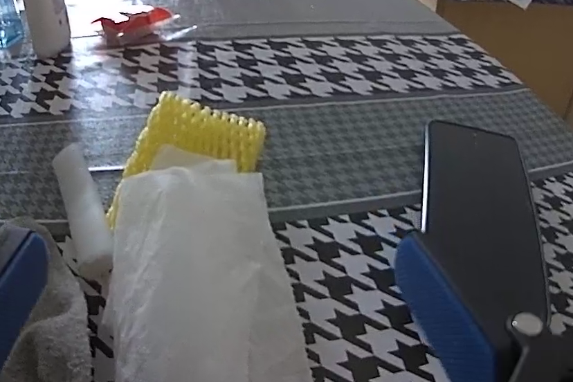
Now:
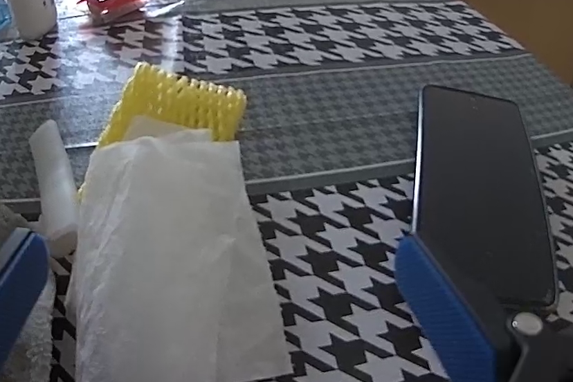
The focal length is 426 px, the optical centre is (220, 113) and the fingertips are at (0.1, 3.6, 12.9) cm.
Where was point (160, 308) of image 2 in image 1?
[197, 328]
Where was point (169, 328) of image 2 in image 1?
[205, 346]
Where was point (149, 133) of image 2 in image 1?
[179, 163]
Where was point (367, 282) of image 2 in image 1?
[378, 304]
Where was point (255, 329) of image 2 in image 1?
[281, 345]
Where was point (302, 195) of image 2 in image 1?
[317, 223]
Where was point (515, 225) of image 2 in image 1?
[513, 245]
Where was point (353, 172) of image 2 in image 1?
[364, 202]
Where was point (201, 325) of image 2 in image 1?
[233, 343]
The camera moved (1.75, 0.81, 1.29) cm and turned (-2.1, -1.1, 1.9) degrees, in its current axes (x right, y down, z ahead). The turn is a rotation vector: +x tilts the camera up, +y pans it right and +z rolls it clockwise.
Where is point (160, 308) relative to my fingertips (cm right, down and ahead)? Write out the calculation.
Match in image 1: (197, 328)
Lens distortion: noticeable, but triangulation still works here
Without the rotation = (197, 328) rotated by (2.1, 1.1, -1.9) degrees = (212, 309)
Shift in x = 212 − 160 = 52 px
Pixels from centre = 212 − 220 = -8 px
Depth = (focal length × move right − pixels from centre × move ahead) ÷ shift = (426 × 1.75 − (-8) × 1.29) ÷ 52 = (745.5 − (-10.32)) ÷ 52 = 755.82 ÷ 52 = 14.5 cm
Right of the camera ≈ -2.2 cm
Down from the camera ≈ 7.2 cm
From the fingertips = (right, down, depth) − fingertips = (-2.2, 7.2, 14.5) − (0.1, 3.6, 12.9) = (-2.3, 3.6, 1.6) cm
Between the fingers? no
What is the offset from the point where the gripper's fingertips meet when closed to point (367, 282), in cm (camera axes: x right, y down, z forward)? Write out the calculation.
Match in image 1: (378, 304)
Lens distortion: too large to triangulate
Estimated depth ≈ 16.3 cm
Right of the camera ≈ 6.2 cm
Down from the camera ≈ 7.2 cm
From the fingertips = (right, down, depth) − fingertips = (6.2, 7.2, 16.3) − (0.1, 3.6, 12.9) = (6.1, 3.6, 3.4) cm
Between the fingers? no
